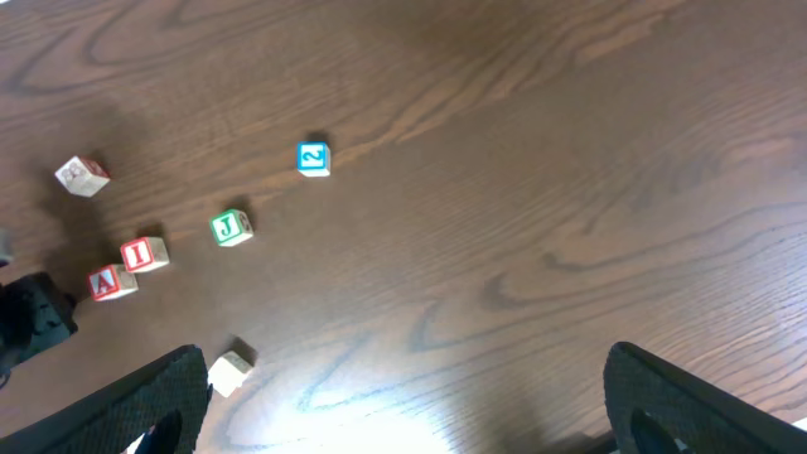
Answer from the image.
Along the direction of approach, how far does the green-lettered wooden cube lie ahead of the tips? Report lengths in centimeters. 31.6 cm
How far is the pale block at (x=114, y=283) beyond where the jaws currently end, along the gripper axis? Report lengths in centimeters. 28.7 cm
Camera view: the pale block at (x=114, y=283) left or right of the gripper? left
left/right distance from the fingertips to the green-lettered wooden cube
Report lengths in centimeters. left: 17.9 cm
